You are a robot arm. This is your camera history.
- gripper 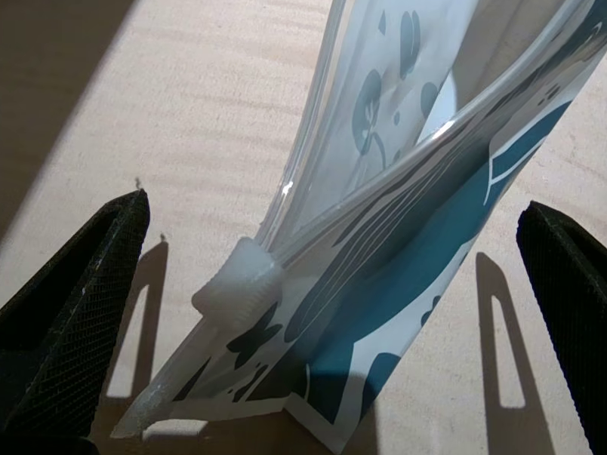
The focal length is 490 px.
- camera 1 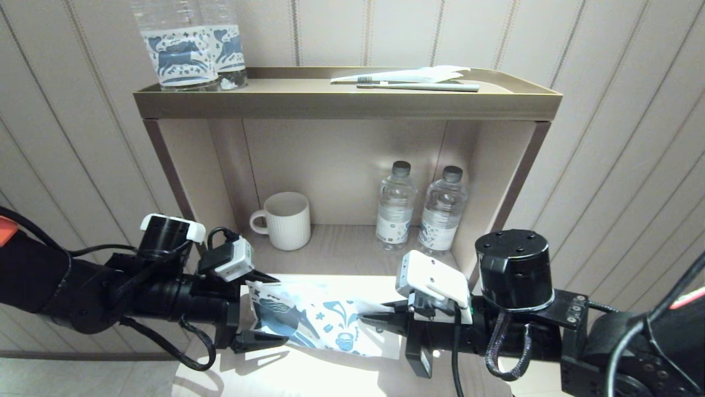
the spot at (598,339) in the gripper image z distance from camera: 9 cm
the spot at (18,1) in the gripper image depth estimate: 18 cm
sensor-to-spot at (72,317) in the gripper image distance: 8 cm
